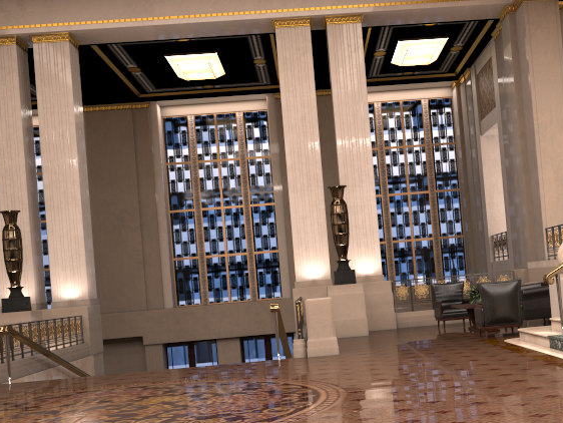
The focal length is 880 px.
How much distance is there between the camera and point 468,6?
17.8 m

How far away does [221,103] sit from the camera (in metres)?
25.4

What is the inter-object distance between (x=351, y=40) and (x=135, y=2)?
4.29 meters

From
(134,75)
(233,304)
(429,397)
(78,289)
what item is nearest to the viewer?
(429,397)

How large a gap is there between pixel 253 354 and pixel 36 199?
8298 mm

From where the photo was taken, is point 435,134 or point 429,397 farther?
point 435,134

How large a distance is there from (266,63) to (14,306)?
29.6 ft

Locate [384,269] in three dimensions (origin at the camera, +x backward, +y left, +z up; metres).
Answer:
(-24.87, -2.91, -1.63)

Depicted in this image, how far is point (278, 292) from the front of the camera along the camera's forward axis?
24.9 metres

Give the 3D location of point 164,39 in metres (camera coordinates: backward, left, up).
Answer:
(-18.99, 2.40, 3.56)

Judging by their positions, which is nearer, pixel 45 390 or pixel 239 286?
pixel 45 390

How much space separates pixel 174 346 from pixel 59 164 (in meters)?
8.08

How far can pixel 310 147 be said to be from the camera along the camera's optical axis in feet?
58.4

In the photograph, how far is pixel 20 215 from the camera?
1791cm

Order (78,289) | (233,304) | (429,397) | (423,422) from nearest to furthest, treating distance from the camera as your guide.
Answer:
1. (423,422)
2. (429,397)
3. (78,289)
4. (233,304)

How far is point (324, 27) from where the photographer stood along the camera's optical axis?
61.2 feet

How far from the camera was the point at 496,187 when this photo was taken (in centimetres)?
2235

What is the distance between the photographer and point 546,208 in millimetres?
16822

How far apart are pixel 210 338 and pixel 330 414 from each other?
17.5 meters

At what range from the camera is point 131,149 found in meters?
24.7

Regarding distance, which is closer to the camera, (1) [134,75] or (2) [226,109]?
(1) [134,75]

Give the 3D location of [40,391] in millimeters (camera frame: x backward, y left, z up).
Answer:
(-10795, 2864, -2157)

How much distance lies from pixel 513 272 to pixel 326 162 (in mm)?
8180
